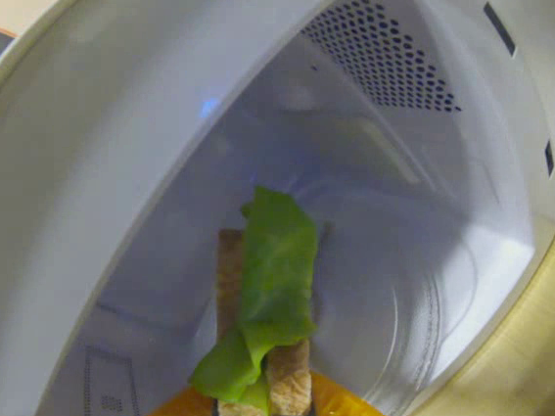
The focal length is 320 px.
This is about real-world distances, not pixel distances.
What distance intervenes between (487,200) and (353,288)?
11.7 centimetres

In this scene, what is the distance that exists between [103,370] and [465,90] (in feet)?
1.00

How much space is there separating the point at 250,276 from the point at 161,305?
0.677 feet

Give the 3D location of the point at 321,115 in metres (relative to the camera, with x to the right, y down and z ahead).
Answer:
(0.028, -0.068, 0.190)

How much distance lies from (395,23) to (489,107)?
4.3cm

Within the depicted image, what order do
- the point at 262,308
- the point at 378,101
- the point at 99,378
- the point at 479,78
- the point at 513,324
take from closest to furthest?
the point at 479,78, the point at 262,308, the point at 378,101, the point at 513,324, the point at 99,378

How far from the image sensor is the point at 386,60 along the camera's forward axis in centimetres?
9.8

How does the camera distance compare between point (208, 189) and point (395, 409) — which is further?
point (208, 189)

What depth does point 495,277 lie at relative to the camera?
146 millimetres

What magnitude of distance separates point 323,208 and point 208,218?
0.360 feet

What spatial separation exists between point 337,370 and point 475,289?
0.10 m

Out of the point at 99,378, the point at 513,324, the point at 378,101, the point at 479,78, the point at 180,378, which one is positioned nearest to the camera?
the point at 479,78

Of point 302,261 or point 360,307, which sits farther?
point 360,307

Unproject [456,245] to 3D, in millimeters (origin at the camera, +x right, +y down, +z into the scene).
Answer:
(116, 24, 177)

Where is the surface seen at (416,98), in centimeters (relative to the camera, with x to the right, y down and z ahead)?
(5.6, -5.1, 10.9)

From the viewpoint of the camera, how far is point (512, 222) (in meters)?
0.13

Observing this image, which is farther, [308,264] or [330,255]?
[330,255]

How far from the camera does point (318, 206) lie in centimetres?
28.2

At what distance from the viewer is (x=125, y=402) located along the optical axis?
0.17 meters

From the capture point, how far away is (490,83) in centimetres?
7.4

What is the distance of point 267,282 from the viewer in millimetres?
106

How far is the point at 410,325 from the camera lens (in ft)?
0.55

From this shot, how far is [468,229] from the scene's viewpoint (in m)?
0.17
